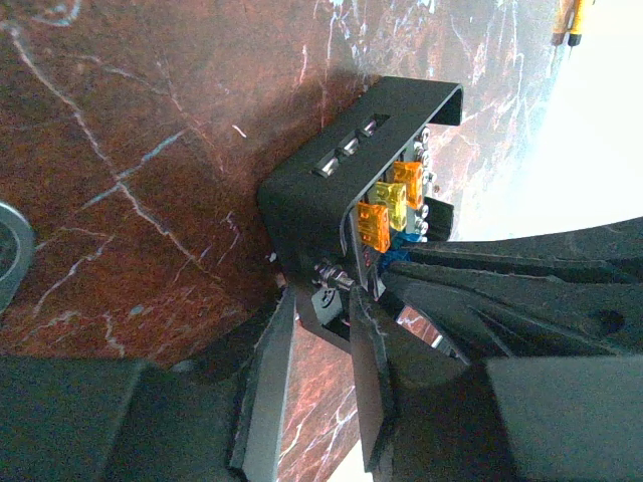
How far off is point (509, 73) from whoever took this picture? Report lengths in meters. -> 0.323 m
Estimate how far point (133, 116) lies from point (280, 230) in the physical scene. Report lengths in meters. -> 0.055 m
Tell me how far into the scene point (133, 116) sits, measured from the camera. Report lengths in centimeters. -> 8.4 cm
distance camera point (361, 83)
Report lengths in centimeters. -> 15.1 cm
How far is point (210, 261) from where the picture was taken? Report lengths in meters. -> 0.117 m
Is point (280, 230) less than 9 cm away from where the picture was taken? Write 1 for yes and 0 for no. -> 0
